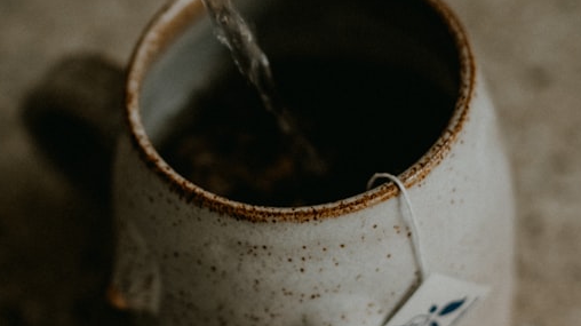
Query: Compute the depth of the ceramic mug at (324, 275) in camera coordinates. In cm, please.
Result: 33.9 centimeters
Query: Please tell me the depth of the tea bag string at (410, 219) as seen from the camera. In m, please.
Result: 0.338 meters
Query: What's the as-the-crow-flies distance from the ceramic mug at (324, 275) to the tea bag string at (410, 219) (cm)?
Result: 2.2 centimeters
